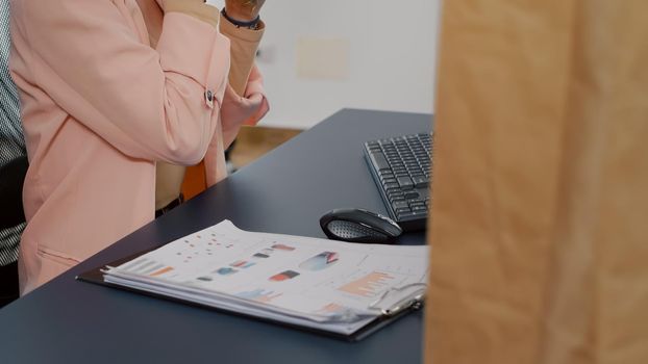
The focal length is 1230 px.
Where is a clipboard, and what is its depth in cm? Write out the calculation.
Location: (353, 337)
Edges: (75, 278), (419, 309)
Size in pixels = √((419 − 75)² + (309 − 278)²) = 345 px
Actual size ≈ 32.4 cm
Depth = focal length × actual size ÷ size in pixels = 1230 × 32.4 ÷ 345 = 115.5 cm
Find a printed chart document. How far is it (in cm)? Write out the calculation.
Location: (281, 277)
Edges: (106, 267), (422, 283)
Size in pixels = √((422 − 106)² + (283 − 267)²) = 316 px
Actual size ≈ 31.2 cm
Depth = focal length × actual size ÷ size in pixels = 1230 × 31.2 ÷ 316 = 121.4 cm
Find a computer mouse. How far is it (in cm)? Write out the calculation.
Location: (359, 226)
Edges: (320, 222), (402, 231)
Size in pixels = √((402 − 320)² + (231 − 222)²) = 82 px
Actual size ≈ 8.9 cm
Depth = focal length × actual size ÷ size in pixels = 1230 × 8.9 ÷ 82 = 133.5 cm
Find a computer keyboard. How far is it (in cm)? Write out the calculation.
Location: (402, 177)
Edges: (395, 137), (414, 230)
Size in pixels = √((414 − 395)² + (230 − 137)²) = 95 px
Actual size ≈ 11.7 cm
Depth = focal length × actual size ÷ size in pixels = 1230 × 11.7 ÷ 95 = 151.5 cm
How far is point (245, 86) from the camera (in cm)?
180.3
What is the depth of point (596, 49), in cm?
82.7
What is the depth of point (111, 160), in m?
1.495
